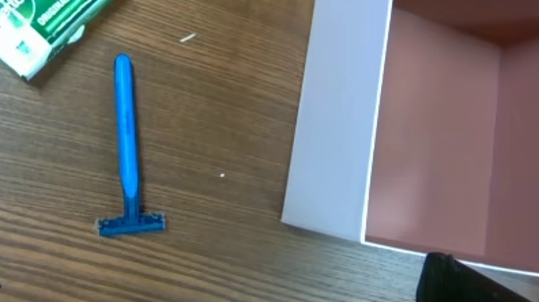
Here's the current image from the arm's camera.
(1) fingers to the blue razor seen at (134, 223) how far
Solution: Roughly 18.8 cm
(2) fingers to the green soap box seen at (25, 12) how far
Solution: Roughly 21.1 cm
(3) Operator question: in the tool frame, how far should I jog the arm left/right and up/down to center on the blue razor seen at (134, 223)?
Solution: 4.6 cm left / 10.8 cm down
